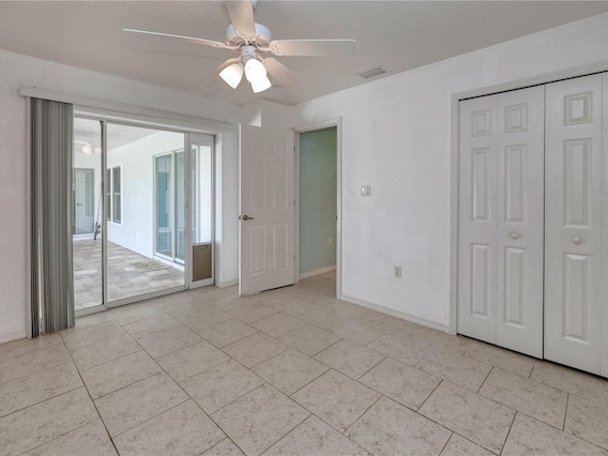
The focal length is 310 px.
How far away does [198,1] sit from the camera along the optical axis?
2.00 m

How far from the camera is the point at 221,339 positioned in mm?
2760

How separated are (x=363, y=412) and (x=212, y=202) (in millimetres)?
3396

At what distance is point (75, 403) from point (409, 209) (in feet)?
9.88

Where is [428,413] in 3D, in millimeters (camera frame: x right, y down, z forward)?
(724, 1077, 1787)

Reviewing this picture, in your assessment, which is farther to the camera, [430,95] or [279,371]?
[430,95]

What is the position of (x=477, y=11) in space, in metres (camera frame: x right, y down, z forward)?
(1.16, -1.45, 2.05)

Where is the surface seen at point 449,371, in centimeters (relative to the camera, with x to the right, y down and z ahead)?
(105, 104, 222)

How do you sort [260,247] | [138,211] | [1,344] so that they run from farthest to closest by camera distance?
1. [138,211]
2. [260,247]
3. [1,344]

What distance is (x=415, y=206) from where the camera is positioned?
10.1 ft

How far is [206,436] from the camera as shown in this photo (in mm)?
1648

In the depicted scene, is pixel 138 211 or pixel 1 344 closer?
pixel 1 344

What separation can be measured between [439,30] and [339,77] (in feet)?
3.74

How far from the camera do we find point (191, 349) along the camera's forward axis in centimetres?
259

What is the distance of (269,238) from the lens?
416 centimetres

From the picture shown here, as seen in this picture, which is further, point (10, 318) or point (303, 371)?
point (10, 318)

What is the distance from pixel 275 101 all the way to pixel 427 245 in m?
2.71

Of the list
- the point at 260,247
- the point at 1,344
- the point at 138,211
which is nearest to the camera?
the point at 1,344

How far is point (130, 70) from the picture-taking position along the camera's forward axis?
314cm

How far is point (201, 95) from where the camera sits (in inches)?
155

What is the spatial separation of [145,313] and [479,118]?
3.82 metres

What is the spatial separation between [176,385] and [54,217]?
2037mm

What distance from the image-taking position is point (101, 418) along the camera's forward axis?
179cm
